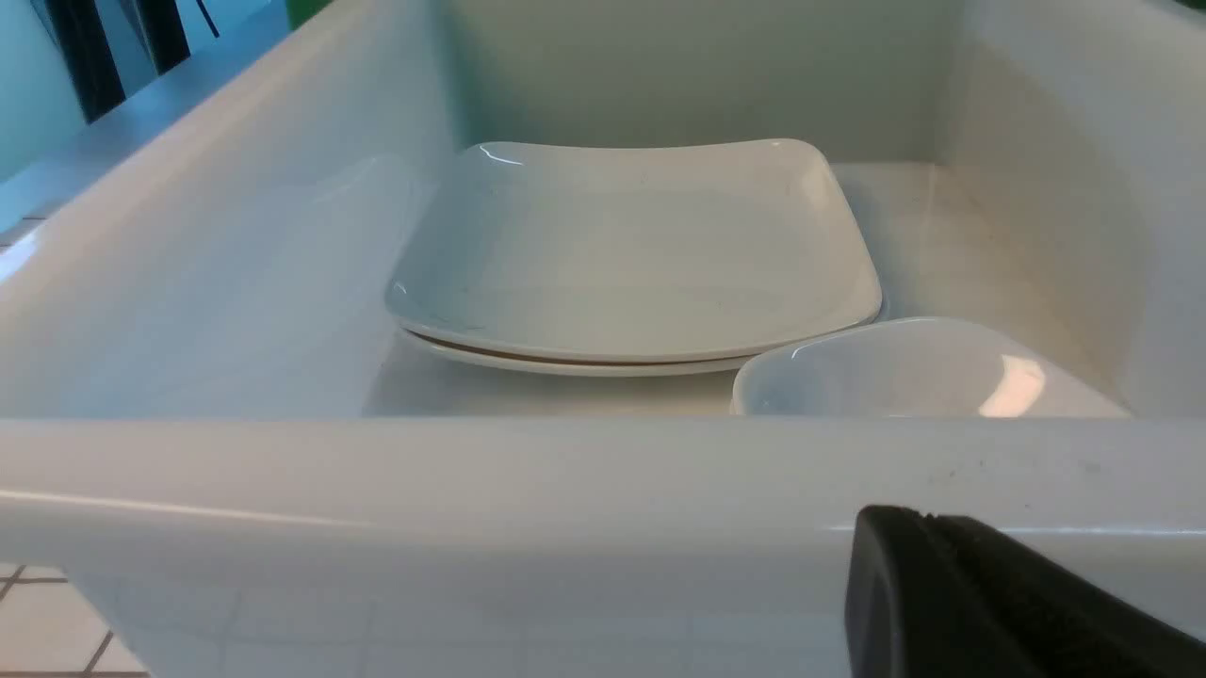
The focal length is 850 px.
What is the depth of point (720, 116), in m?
0.58
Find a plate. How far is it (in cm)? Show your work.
Location: (605, 255)
Endpoints: (403, 255), (866, 249)
Size in the image = √((866 − 403)² + (255 − 249)²) = 463 px
Real size ≈ 24.0 cm
Distance = focal length × real size ÷ size in the image = 850 × 24.0 ÷ 463 = 44.1 cm
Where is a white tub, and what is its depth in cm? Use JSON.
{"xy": [299, 530], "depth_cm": 12.5}
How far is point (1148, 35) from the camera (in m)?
0.36
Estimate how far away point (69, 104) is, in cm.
89.5
